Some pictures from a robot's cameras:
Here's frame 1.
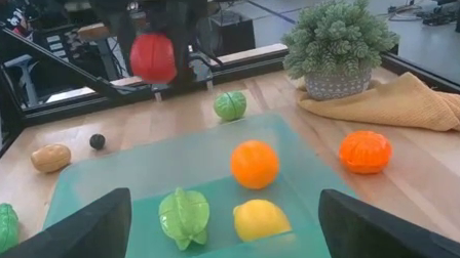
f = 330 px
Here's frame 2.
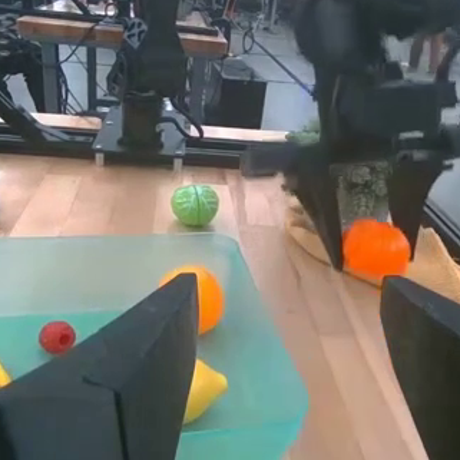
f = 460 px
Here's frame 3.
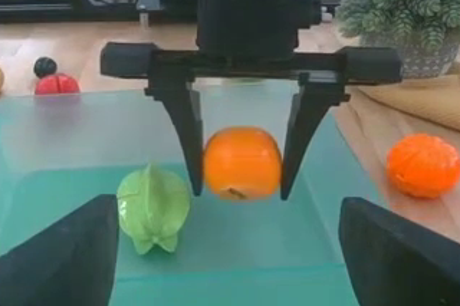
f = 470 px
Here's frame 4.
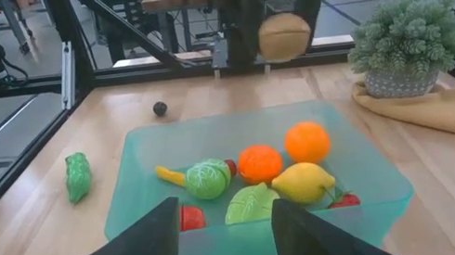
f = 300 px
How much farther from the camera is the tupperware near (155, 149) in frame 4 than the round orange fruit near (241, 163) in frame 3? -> 0.102 metres
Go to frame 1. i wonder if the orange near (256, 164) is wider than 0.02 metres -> yes
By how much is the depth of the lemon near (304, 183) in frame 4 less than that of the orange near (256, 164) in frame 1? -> 0.047 metres
